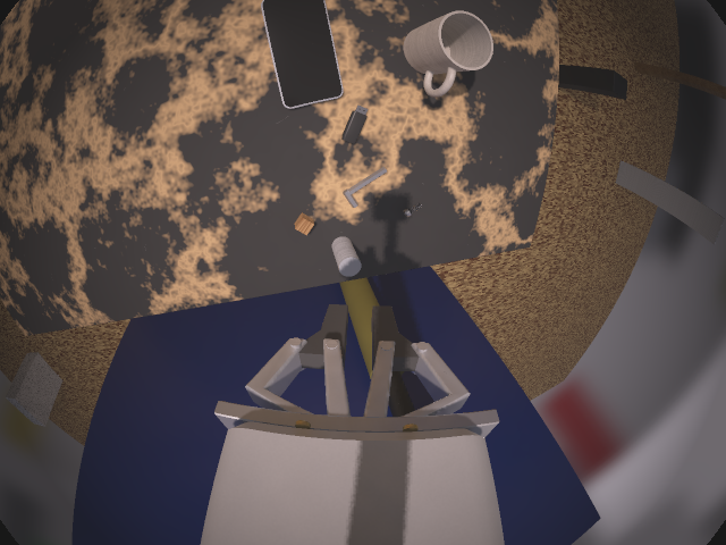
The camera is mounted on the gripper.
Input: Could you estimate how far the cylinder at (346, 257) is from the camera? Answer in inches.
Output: About 14.0 inches.
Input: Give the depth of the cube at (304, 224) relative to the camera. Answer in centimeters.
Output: About 35.6 centimeters.
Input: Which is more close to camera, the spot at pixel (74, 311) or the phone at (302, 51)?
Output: The phone at (302, 51).
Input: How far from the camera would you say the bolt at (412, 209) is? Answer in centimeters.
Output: About 39.6 centimeters.
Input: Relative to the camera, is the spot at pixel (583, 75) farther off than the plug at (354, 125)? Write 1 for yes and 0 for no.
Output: 1
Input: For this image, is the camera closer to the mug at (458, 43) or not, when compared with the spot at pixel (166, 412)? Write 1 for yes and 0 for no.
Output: 1
